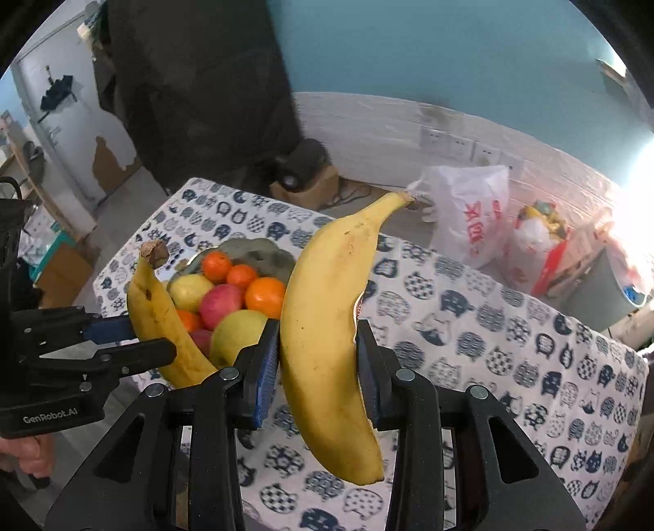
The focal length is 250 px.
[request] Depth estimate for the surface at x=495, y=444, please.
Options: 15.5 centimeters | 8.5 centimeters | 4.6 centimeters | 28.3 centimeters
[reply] 4.6 centimeters
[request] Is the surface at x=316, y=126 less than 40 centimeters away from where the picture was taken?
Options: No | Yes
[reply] No
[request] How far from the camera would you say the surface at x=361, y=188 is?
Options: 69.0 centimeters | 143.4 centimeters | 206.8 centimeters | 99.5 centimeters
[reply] 99.5 centimeters
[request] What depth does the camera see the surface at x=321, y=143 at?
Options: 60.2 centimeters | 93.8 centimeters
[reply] 93.8 centimeters
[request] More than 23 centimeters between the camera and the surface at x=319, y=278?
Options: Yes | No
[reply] No
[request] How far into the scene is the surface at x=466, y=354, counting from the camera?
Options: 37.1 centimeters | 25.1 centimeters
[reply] 25.1 centimeters
